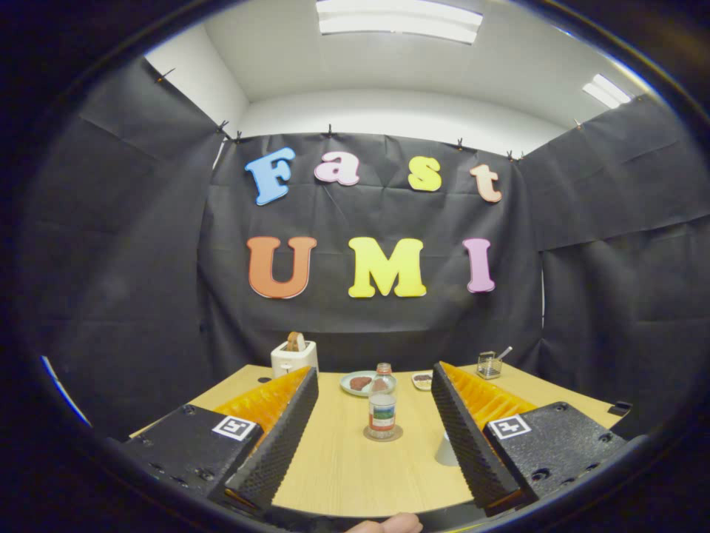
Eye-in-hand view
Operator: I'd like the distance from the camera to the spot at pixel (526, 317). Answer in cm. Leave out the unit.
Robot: 104.7
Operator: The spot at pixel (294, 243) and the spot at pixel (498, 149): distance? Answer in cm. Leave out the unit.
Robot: 154.2
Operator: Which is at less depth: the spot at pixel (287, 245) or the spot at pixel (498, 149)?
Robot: spot at pixel (287, 245)
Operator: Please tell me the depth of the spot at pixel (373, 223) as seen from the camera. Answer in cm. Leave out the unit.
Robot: 111.6
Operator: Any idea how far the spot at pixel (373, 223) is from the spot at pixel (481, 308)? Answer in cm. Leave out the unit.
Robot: 70.4
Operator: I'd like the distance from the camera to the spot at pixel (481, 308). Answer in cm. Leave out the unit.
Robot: 105.8
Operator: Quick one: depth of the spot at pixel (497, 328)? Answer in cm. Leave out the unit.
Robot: 104.3
